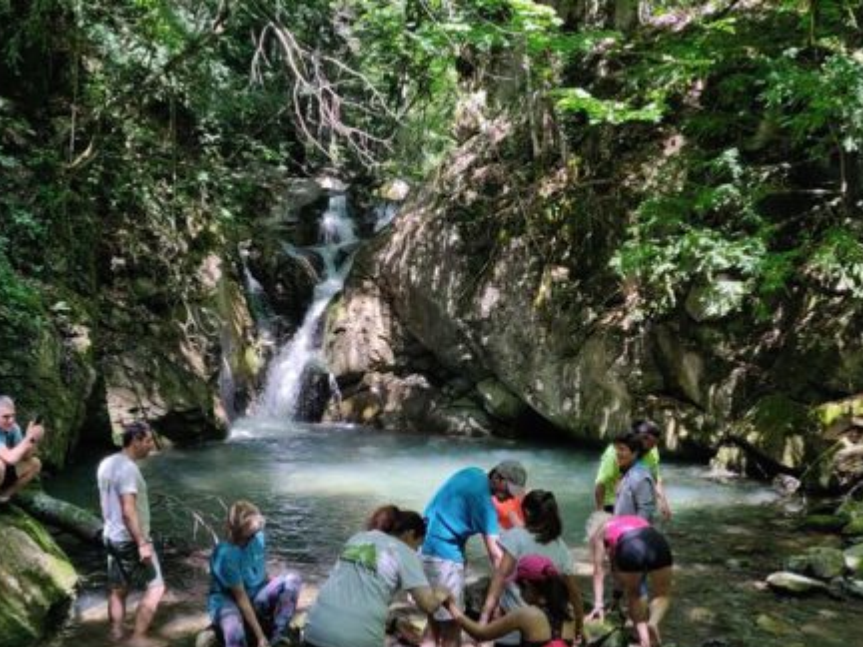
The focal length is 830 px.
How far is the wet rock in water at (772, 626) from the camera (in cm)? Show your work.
Edge pixels: (755, 617), (795, 632)
True size ≈ 36.7 cm
Apparent size = √((795 - 755)² + (632 - 617)²) = 43 px
Distance from the camera = focal length · true size / apparent size = 830 · 36.7 / 43 = 708.4 cm
